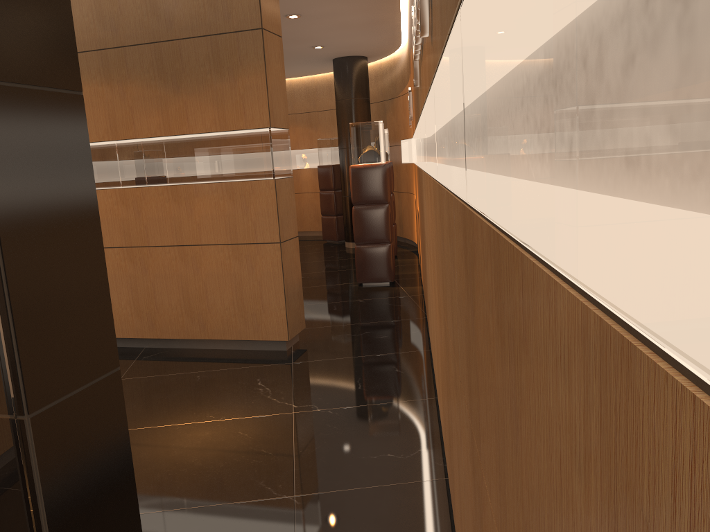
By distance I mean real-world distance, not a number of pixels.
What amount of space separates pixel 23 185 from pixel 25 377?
51 cm

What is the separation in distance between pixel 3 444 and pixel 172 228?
379 cm

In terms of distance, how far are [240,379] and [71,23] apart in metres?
3.17

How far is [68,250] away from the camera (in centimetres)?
181

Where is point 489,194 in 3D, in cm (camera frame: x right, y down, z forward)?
(21, -11, 95)

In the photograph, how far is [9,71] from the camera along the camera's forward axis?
161 cm

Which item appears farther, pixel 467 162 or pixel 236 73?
pixel 236 73

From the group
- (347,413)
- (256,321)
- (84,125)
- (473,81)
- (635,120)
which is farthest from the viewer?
(256,321)

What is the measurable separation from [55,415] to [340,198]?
10.2 metres

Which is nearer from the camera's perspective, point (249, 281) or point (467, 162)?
point (467, 162)

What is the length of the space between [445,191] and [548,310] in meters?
1.45

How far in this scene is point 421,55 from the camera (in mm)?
3537

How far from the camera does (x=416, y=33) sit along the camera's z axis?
2.95 meters

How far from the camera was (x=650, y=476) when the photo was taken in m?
0.33

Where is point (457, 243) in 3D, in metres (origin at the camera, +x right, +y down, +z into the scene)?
(0.26, -0.06, 1.56)

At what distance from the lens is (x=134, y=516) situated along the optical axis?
208 centimetres

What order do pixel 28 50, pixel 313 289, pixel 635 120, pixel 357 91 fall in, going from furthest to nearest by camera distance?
pixel 357 91
pixel 313 289
pixel 28 50
pixel 635 120

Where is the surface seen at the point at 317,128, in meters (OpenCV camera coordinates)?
(-0.77, -2.86, 12.77)

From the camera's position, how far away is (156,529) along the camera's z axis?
2.73 m

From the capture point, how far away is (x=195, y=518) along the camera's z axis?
9.16ft

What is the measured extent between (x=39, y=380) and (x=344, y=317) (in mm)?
4580

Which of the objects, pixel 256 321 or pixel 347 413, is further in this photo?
pixel 256 321

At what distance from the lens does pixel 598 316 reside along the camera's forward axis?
1.33 ft
